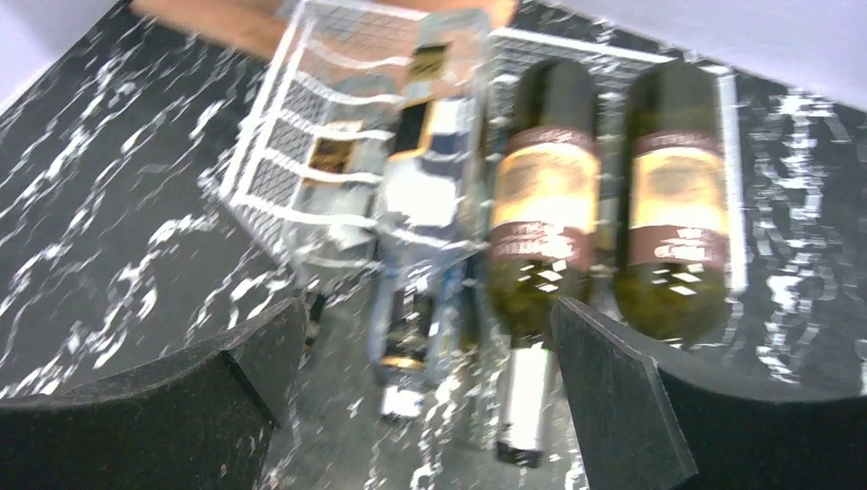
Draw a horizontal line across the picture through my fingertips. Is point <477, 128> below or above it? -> above
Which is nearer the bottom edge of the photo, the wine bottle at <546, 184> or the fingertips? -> the fingertips
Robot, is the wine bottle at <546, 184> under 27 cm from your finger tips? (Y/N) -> Y
